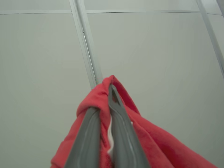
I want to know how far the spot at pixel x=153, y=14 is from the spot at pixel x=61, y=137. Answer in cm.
They're about 78.0 cm apart.

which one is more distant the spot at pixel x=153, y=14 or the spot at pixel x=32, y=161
The spot at pixel x=153, y=14.

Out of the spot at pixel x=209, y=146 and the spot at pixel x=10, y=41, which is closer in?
It looks like the spot at pixel x=10, y=41 is nearer.

